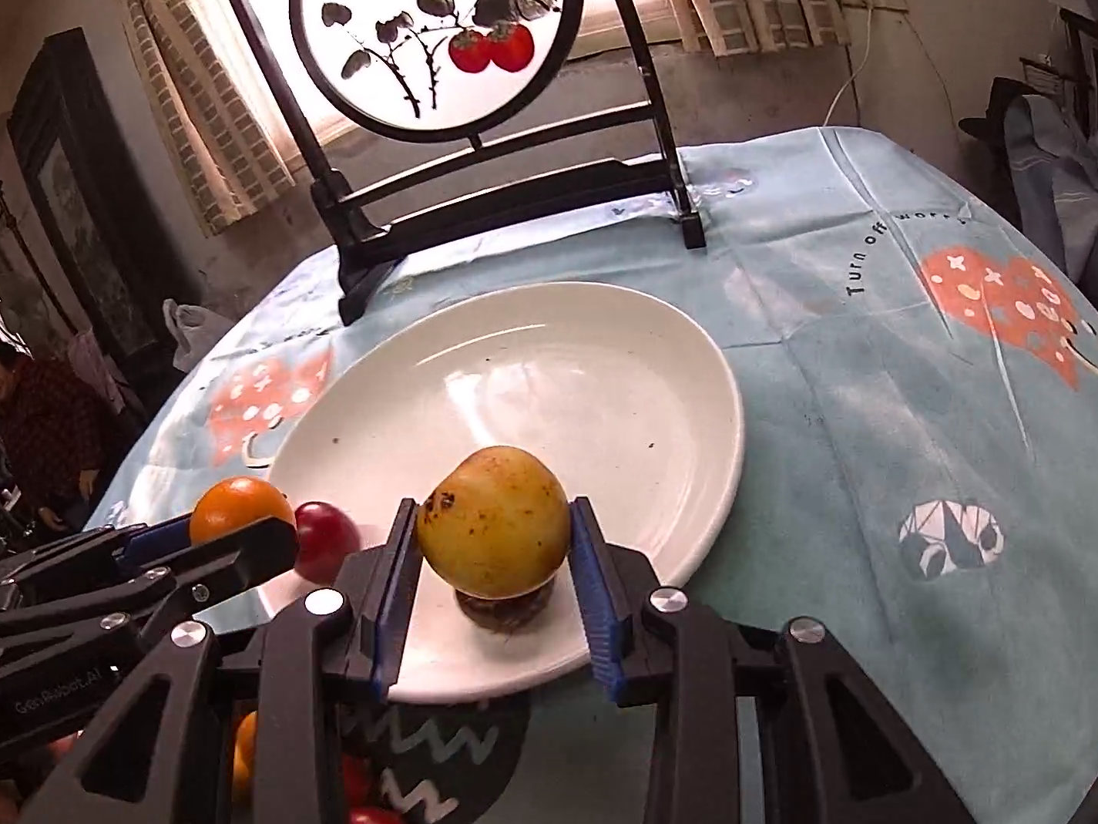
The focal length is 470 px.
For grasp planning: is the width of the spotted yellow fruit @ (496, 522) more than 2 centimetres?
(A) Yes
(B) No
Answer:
(A)
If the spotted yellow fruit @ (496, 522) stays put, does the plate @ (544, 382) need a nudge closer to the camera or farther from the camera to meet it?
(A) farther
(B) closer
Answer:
(B)
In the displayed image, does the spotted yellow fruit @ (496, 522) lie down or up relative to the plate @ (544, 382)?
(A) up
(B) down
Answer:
(B)
